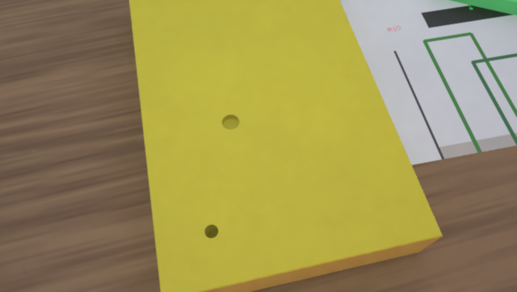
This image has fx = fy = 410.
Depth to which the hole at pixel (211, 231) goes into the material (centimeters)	1.0 centimetres
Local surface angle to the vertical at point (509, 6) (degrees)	0°
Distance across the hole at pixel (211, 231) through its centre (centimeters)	0.7 centimetres
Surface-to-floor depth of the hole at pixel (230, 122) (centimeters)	0.4 centimetres
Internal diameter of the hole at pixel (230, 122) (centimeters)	0.9 centimetres
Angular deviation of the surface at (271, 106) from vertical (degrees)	90°
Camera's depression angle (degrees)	63°
